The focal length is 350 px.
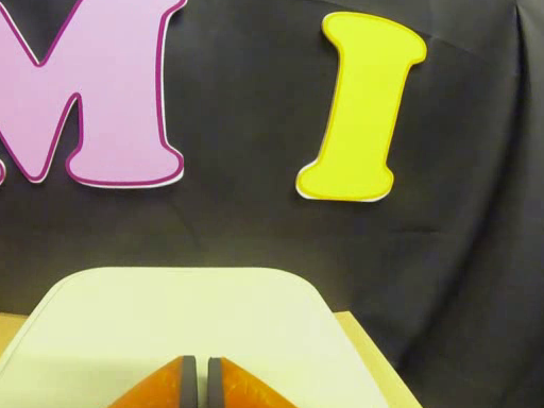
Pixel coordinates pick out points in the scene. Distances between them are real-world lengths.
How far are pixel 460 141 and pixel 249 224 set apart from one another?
384mm

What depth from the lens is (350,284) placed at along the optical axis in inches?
23.46

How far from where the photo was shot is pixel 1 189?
34.5 cm

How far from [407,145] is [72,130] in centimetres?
45.3

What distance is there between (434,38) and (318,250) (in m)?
0.419

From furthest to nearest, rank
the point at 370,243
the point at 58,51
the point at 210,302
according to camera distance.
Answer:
the point at 370,243 → the point at 58,51 → the point at 210,302

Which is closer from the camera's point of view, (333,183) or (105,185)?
(105,185)

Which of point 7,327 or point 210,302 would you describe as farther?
point 7,327

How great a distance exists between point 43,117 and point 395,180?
49.3cm

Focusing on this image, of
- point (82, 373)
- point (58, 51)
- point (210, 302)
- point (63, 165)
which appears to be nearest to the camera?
point (82, 373)

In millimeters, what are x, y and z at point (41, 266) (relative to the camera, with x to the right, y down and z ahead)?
(-350, 108, 430)

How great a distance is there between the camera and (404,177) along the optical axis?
0.500 meters

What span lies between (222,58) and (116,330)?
33.7cm

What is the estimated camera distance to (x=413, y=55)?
40.8 centimetres

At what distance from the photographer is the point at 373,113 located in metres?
0.433

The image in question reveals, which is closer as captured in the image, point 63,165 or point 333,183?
point 63,165

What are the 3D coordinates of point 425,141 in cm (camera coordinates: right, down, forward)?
(24.0, -10.8, 48.0)

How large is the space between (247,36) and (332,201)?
0.275m

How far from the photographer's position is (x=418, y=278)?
62.6 cm

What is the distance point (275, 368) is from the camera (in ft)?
0.492

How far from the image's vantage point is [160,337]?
0.168m

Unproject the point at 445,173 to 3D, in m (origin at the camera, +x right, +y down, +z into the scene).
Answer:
(0.296, -0.060, 0.519)

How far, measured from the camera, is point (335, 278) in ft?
1.896
